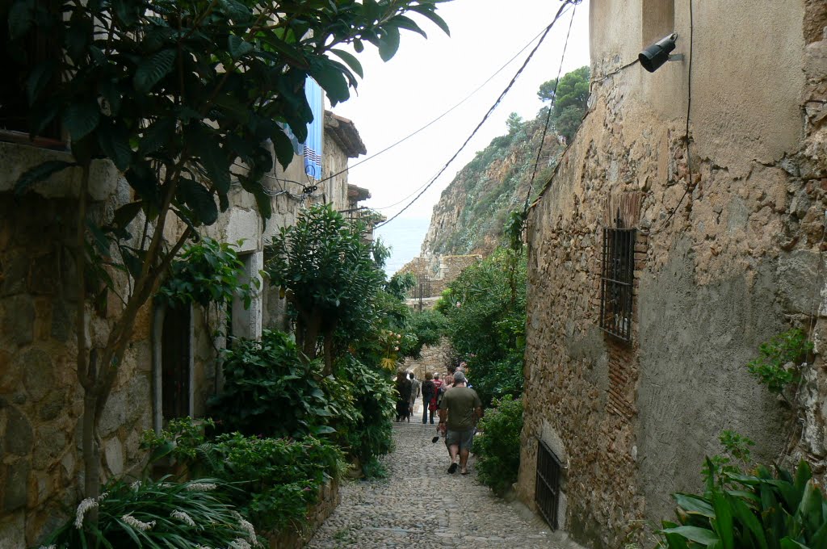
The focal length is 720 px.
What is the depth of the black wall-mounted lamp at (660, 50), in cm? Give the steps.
Edges: (639, 63), (678, 35)
Real span ≈ 28.5 cm
Apparent span = √((678 - 639)² + (63 - 35)²) = 48 px
Depth = focal length × real span / apparent span = 720 × 28.5 / 48 = 427.5 cm
